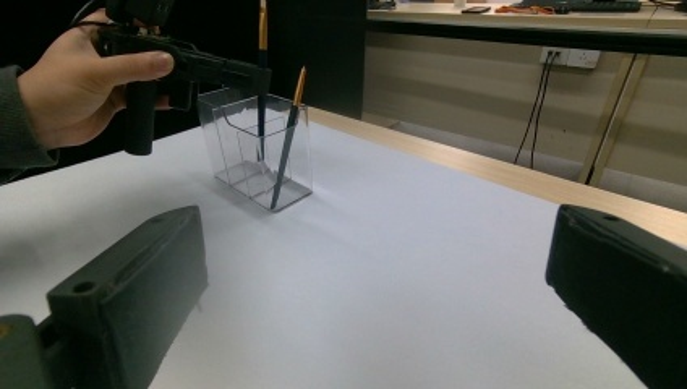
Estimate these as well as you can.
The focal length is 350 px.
Operator: Between the point at x=438, y=158 and the point at x=525, y=122, how much farther out is the latter? Answer in cm.
Robot: 88 cm.
Operator: Between the point at x=426, y=324 and the point at x=566, y=164, how much farther out is the latter? Answer in cm.
Robot: 112 cm.
Operator: Between the point at x=324, y=70 and the point at x=451, y=42, how much farther out is the latter? Answer in cm.
Robot: 21 cm.
Operator: I want to know how far the point at x=240, y=336 is from the camera. Answer in cm.
Robot: 24 cm.
Operator: I'm wondering how far the point at x=525, y=122 is from the point at x=566, y=164. Answer in cm.
Robot: 22 cm.
Operator: Could you tell me how far apart the point at x=240, y=336 and the point at x=426, y=324 really are? Answer in cm.
Robot: 13 cm.
